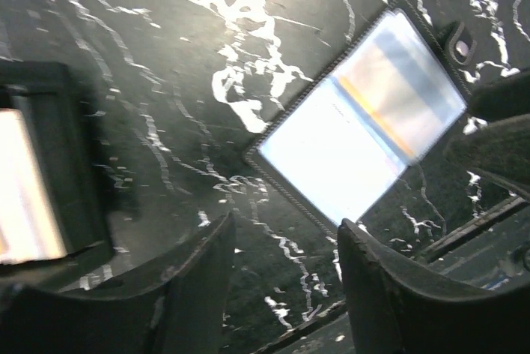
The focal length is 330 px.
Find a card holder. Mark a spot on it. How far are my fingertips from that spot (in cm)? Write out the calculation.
Where the fingertips would meet: at (283, 221), depth: about 14.9 cm
Card holder: at (399, 106), depth: about 23.4 cm
Ahead = object depth - fingertip depth = 23.4 - 14.9 = 8.5 cm
Right of the fingertips: about 8.2 cm
Down from the fingertips: about -7.3 cm
Distance = sqrt(ahead^2 + right^2 + down^2) = sqrt(8.5^2 + 8.2^2 + (-7.3)^2) = 13.9 cm
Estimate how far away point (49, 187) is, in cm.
17.4
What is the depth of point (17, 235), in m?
0.177
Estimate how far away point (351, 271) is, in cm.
11.3
